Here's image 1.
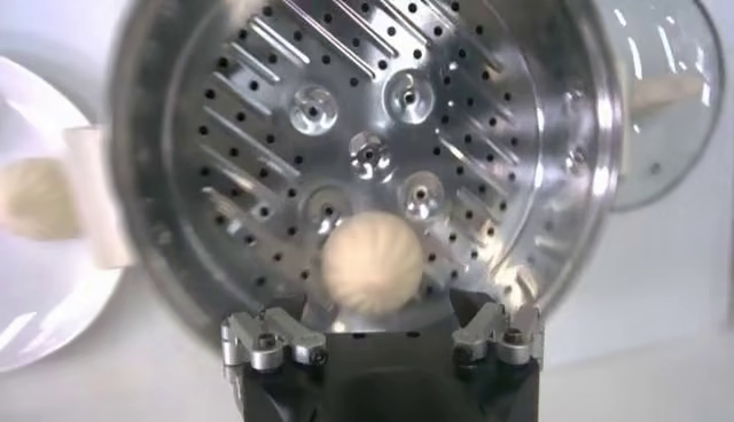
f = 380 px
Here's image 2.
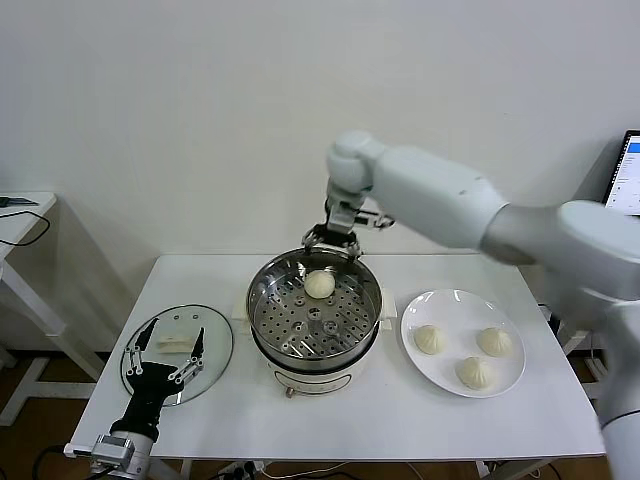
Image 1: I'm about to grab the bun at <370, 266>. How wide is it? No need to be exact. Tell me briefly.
About 7 centimeters, judging by the image.
